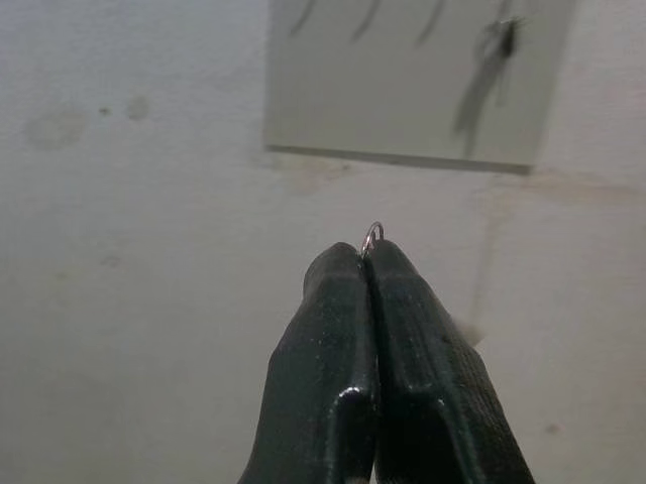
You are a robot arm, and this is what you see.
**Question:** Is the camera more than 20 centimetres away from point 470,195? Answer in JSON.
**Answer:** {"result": true}

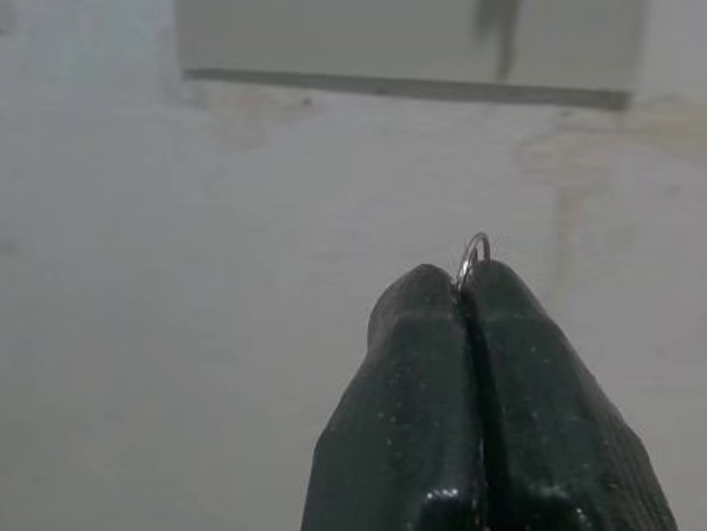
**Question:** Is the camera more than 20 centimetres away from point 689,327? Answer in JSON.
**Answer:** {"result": true}

